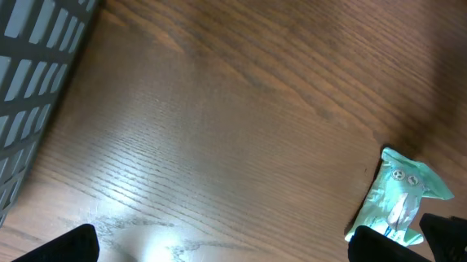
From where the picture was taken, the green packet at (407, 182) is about 31 centimetres away.
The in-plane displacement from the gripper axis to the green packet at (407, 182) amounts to 22 centimetres right and 10 centimetres down.
